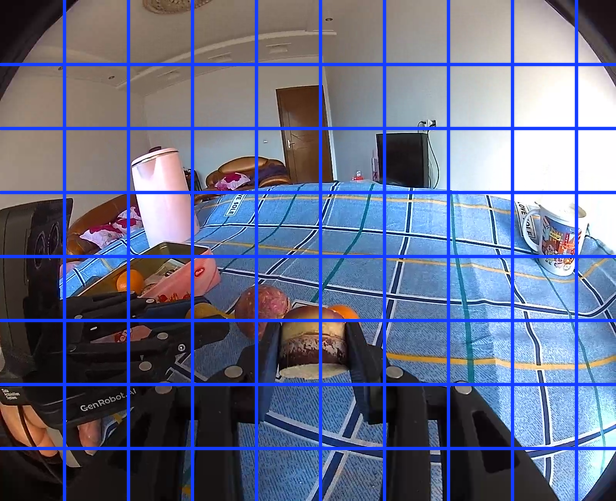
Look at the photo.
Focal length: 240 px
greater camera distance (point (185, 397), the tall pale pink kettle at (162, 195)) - the tall pale pink kettle at (162, 195)
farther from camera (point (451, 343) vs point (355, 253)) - point (355, 253)
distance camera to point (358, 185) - 44 cm
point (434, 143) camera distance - 138 cm
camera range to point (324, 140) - 406 cm
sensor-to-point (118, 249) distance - 44 cm
